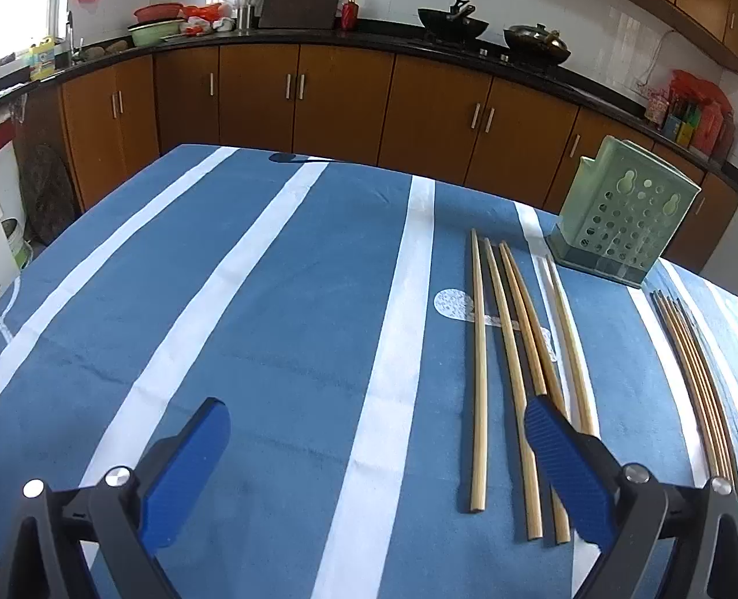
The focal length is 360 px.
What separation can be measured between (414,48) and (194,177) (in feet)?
3.758

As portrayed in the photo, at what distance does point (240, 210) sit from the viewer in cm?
31.9

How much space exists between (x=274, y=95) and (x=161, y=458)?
1557 mm

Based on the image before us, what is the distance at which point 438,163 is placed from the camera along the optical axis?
140.5 centimetres

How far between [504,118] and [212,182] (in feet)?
4.140

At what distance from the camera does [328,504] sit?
0.149 m

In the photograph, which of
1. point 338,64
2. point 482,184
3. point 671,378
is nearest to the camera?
point 671,378

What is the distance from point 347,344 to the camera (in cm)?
22.4

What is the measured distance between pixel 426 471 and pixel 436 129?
1.399 meters

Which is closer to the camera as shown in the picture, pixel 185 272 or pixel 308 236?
pixel 185 272

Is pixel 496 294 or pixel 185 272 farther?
pixel 496 294

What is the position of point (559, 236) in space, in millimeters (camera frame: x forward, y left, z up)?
(341, -205, 68)

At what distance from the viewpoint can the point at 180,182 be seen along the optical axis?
1.158 feet

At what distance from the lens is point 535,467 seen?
0.168 meters

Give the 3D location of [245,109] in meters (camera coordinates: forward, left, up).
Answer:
(1.346, 0.552, 0.843)

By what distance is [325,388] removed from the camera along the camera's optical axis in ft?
0.648

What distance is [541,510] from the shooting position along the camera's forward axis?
0.500 feet

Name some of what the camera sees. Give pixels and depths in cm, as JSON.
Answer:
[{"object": "holder", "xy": [620, 214], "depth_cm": 28.1}]
